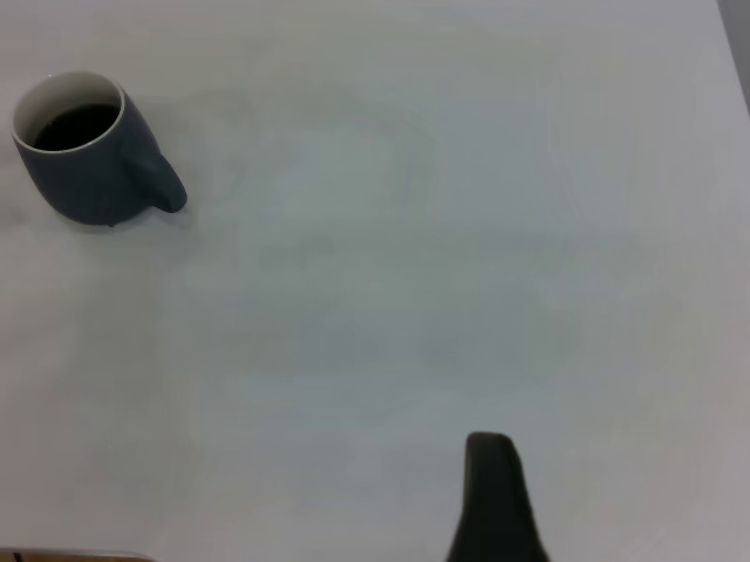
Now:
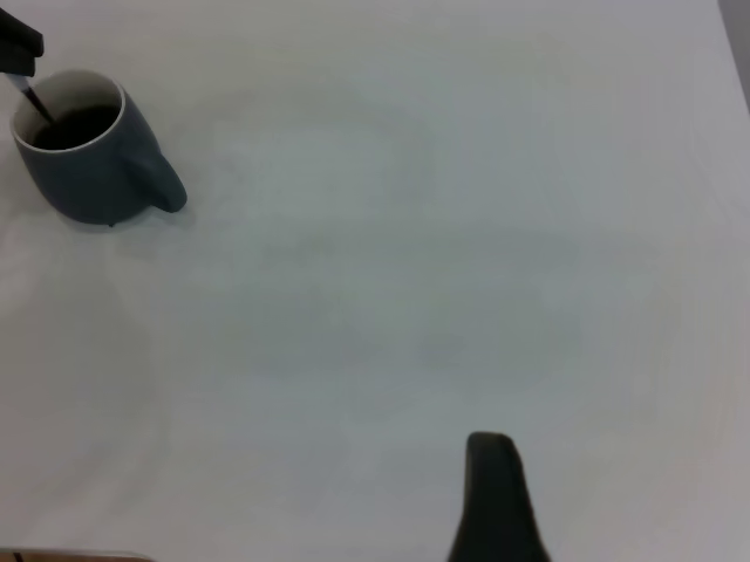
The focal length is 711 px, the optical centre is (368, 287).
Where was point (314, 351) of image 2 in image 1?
[313, 352]
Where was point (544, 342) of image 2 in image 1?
[543, 342]
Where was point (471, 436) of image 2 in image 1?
[470, 436]
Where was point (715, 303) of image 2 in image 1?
[714, 304]
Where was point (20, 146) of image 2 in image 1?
[19, 147]
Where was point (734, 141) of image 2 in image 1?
[733, 141]
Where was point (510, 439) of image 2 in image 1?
[509, 439]
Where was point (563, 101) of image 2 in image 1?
[562, 101]
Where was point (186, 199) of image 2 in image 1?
[186, 199]
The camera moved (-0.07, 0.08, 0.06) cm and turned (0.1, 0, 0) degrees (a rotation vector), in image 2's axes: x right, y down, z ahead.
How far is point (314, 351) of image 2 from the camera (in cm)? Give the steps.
Same point in image 1: (313, 352)
Lens distortion: small
Without the rotation = (313, 352) rotated by (-0.1, 0, 0) degrees = (313, 353)
Parallax in y = 353 - 351 = 2 px, too small to triangulate
Depth by eye ~ 51.4 cm
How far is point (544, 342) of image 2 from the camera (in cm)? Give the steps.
Same point in image 1: (543, 342)
Lens distortion: small
Without the rotation = (543, 342) rotated by (-0.1, 0, 0) degrees = (543, 343)
Parallax in x = 543 - 544 = -1 px, too small to triangulate
Depth by eye ~ 51.9 cm
